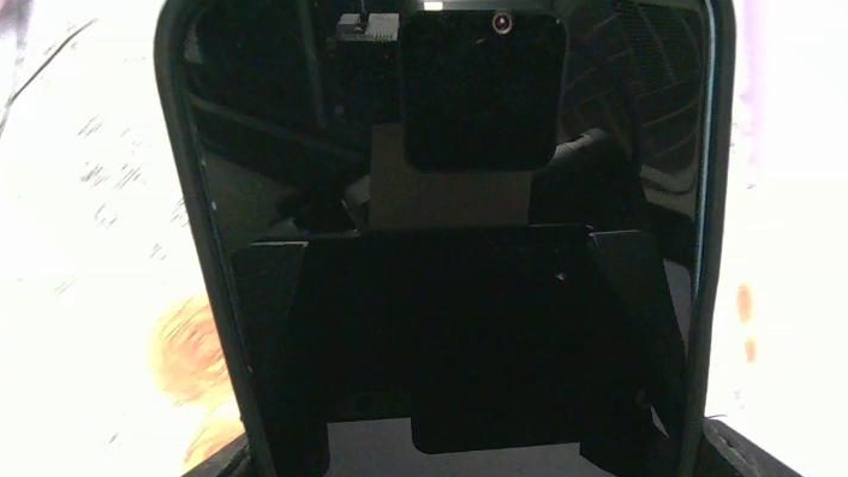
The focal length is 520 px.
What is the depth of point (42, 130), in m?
0.154
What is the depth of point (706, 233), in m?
0.072
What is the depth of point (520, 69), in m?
0.069
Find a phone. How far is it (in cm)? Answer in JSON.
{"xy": [481, 57], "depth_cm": 6.8}
